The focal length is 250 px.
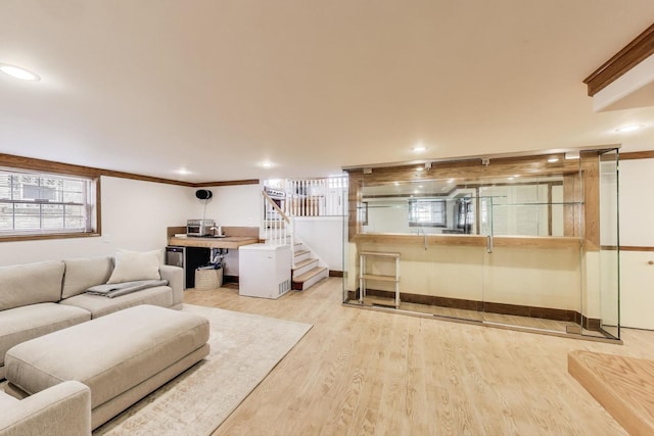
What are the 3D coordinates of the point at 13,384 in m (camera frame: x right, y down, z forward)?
(-2.18, 1.16, 1.72)

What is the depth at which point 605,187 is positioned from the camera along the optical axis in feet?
9.46

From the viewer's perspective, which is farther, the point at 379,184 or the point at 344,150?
the point at 379,184

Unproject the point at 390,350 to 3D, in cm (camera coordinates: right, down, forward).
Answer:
(66, 137, 254)

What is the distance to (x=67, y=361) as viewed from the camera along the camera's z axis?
5.10ft

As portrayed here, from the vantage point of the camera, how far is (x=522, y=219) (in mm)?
3379

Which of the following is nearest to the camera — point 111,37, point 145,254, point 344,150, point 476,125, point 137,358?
point 111,37

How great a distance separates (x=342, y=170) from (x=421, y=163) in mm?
1172

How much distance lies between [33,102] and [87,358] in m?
1.74

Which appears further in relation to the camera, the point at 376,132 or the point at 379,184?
the point at 379,184

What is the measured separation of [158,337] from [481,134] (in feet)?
10.7

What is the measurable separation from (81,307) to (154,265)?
3.05ft

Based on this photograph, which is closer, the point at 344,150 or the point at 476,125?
the point at 476,125

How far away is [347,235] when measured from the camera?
4.11 m

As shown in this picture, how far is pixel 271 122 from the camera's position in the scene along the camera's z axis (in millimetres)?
2021

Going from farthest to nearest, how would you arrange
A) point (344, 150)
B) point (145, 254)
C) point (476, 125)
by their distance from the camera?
1. point (145, 254)
2. point (344, 150)
3. point (476, 125)

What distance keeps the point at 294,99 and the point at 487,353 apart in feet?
9.68

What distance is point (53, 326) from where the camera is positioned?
217cm

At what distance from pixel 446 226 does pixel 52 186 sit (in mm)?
5787

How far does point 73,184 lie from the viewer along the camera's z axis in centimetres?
377

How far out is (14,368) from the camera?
1655mm

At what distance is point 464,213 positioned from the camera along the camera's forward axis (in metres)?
3.66

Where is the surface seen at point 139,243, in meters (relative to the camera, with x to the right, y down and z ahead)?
(-3.37, 0.46, 4.44)
